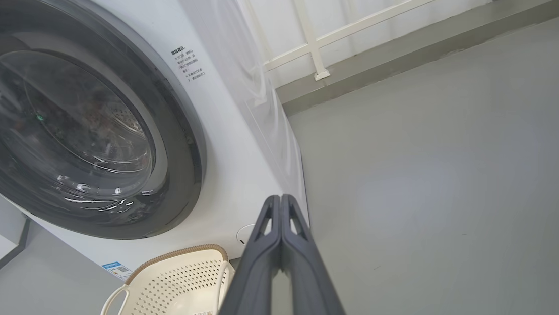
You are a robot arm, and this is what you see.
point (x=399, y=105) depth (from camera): 32 in
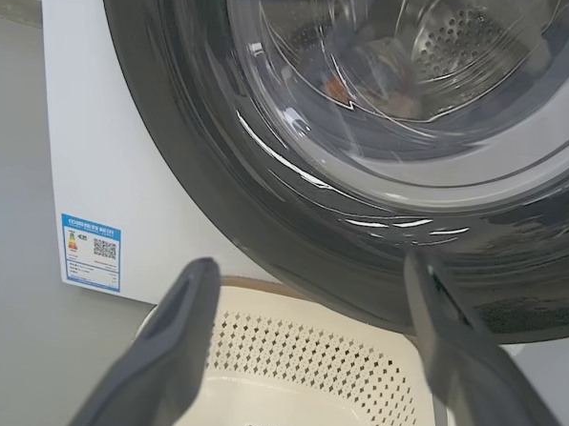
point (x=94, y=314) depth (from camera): 22 in
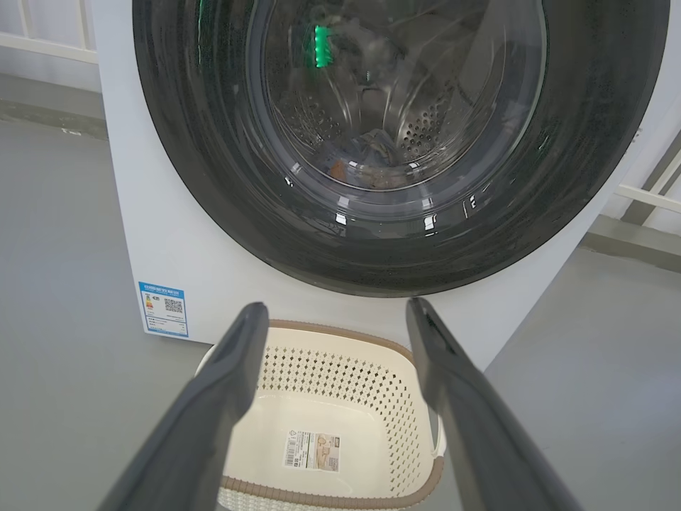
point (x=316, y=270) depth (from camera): 16 in
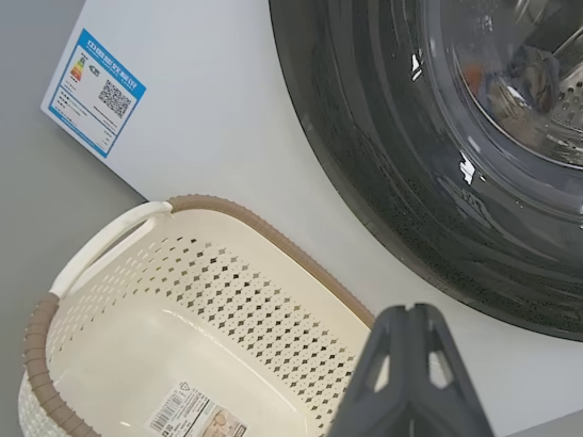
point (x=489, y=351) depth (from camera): 18 in
